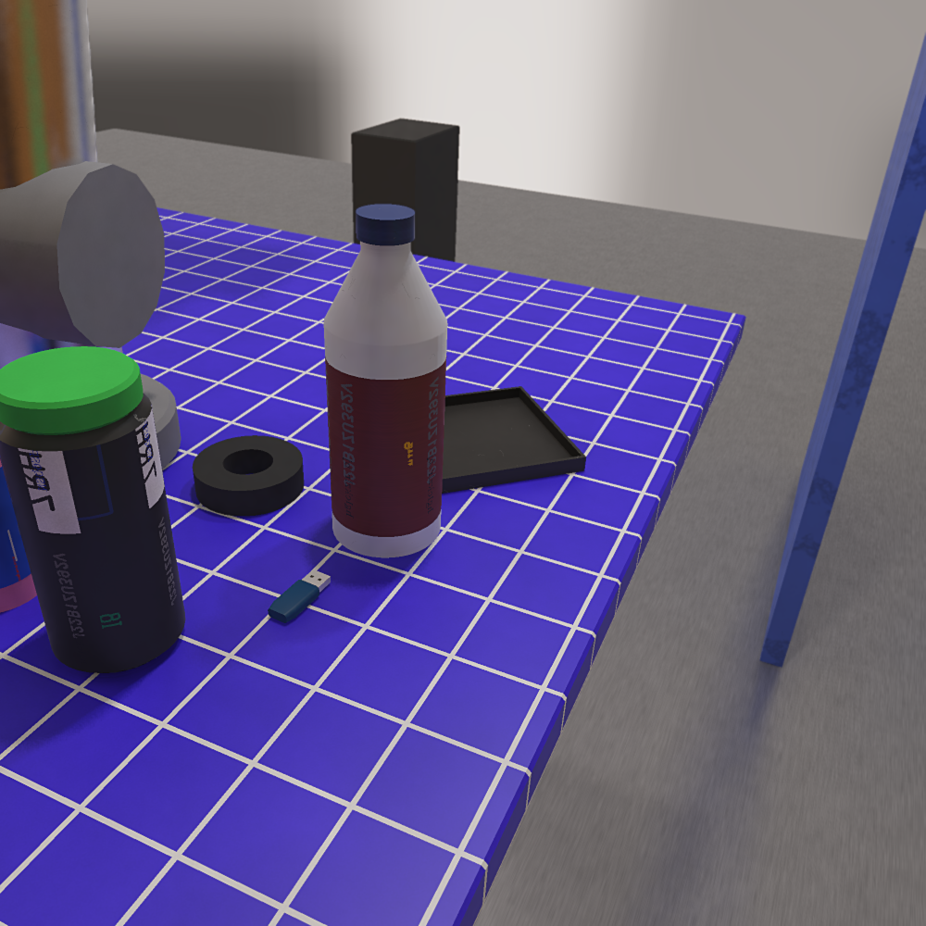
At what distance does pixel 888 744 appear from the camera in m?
1.603

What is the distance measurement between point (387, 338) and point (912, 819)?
1.455 metres

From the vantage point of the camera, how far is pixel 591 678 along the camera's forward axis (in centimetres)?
171.6

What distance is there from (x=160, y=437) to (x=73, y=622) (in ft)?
0.634

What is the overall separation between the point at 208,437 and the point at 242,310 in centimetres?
24.9

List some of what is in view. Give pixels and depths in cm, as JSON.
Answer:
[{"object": "plug", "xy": [298, 596], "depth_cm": 46.8}, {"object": "jar", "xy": [91, 506], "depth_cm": 37.0}]

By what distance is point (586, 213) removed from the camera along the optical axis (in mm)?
4716

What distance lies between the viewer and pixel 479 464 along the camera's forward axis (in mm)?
603

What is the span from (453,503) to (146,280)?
240 mm

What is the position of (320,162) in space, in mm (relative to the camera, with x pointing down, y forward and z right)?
(-1906, 5504, -901)

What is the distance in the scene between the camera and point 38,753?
1.253 feet

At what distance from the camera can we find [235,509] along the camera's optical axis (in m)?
0.540

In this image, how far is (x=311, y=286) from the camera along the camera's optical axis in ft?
2.959

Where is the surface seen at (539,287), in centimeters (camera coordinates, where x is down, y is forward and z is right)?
(-18.8, 92.9, 8.2)

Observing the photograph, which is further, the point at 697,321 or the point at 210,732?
the point at 697,321

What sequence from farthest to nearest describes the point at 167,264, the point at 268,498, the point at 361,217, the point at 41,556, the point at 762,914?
the point at 762,914 > the point at 167,264 > the point at 268,498 > the point at 361,217 > the point at 41,556

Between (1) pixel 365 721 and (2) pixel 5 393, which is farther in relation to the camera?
(1) pixel 365 721

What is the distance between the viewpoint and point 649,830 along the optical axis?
56.11 inches
